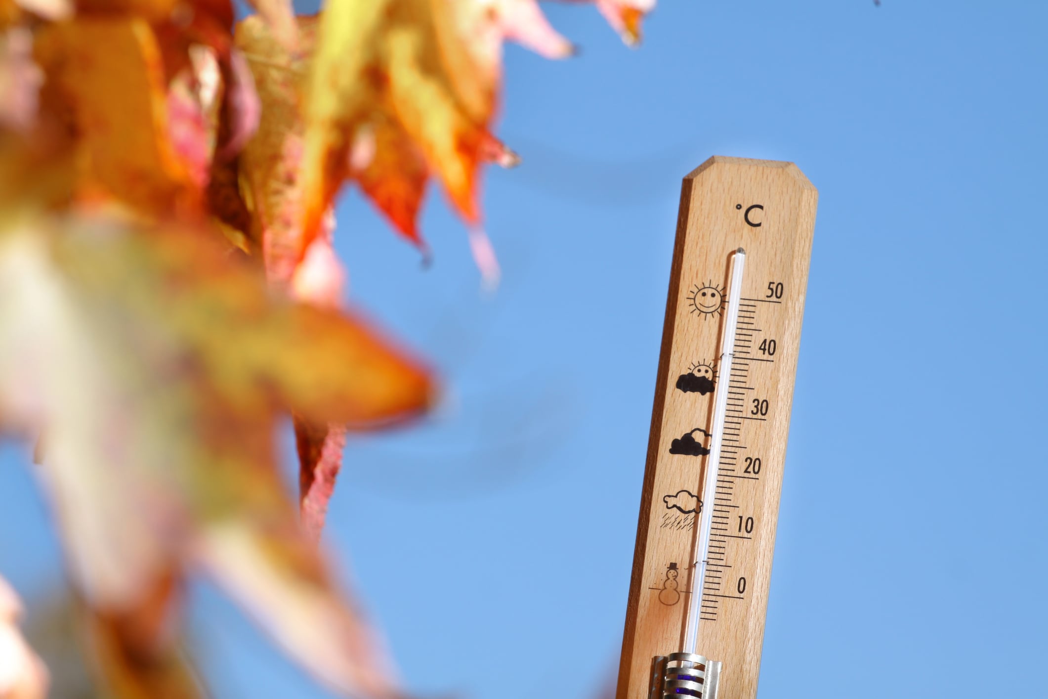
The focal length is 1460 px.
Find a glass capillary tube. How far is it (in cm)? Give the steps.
Location: (715, 449)
Opposite edges: (690, 650), (740, 247)
Size in the image = sqrt((740 - 690)^2 + (650 - 247)^2) = 406 px
Actual size ≈ 11.0 cm
Depth = focal length * actual size / size in the image = 1460 * 11.0 / 406 = 39.6 cm
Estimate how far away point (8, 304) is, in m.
0.142
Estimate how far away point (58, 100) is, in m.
0.155
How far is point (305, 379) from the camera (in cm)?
13.9
